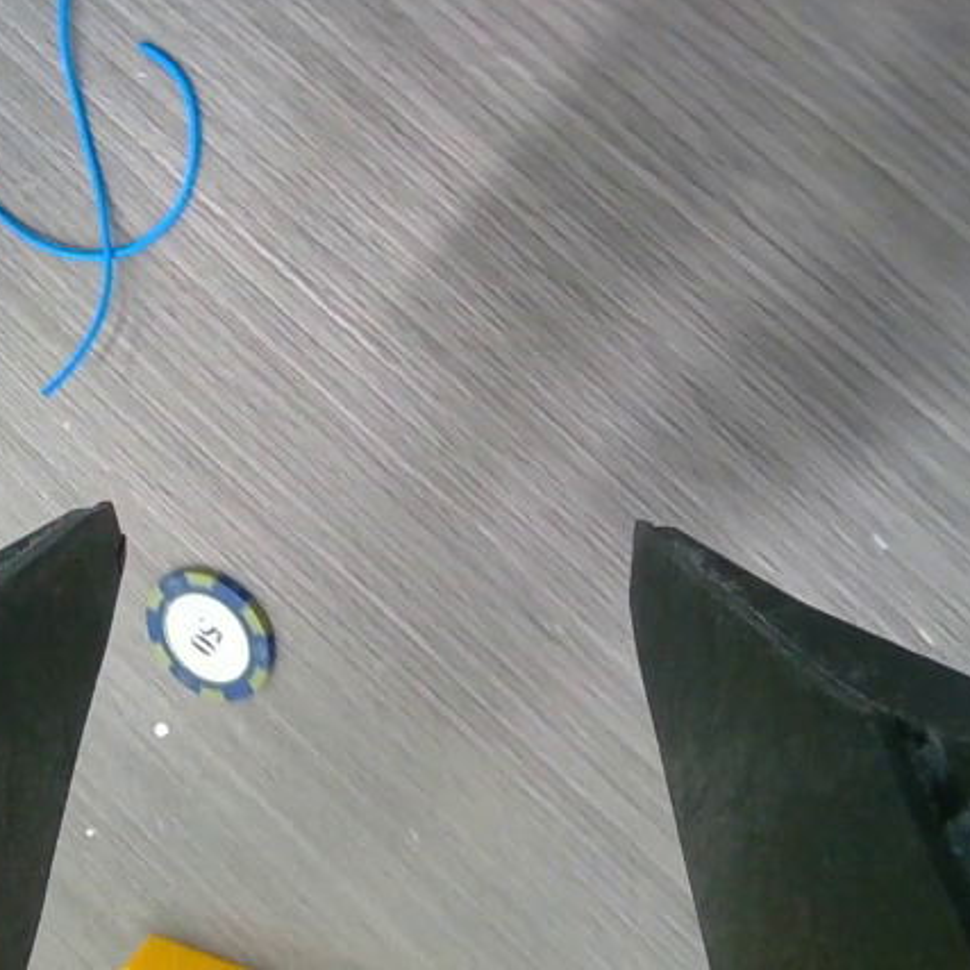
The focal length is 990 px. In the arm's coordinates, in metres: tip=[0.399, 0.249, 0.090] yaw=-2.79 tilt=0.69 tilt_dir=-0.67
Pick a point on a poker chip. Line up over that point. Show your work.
Poker chip: at (205, 619)
Where the gripper would land: (508, 410)
Error right in the picture ≈ -0.083 m
Error up in the picture ≈ -0.070 m
Picture right, in the arm's axes = (cos(yaw), sin(yaw)) = (cos(-2.79), sin(-2.79)) = (-0.939, -0.344)
Picture up, in the arm's axes = (-sin(yaw), cos(yaw)) = (0.344, -0.939)
Move = error right × picture right + error up × picture up = -0.083 × (-0.939, -0.344) + (-0.070) × (0.344, -0.939) = (0.054, 0.094) m
Target = tip + move = (0.399, 0.249) + (0.054, 0.094) = (0.453, 0.343) m
Distance to move = √(0.054² + 0.094²) = 0.108 m
Lined up before moving (within 0.02 m)? 0.108 ≥ 0.02, so no
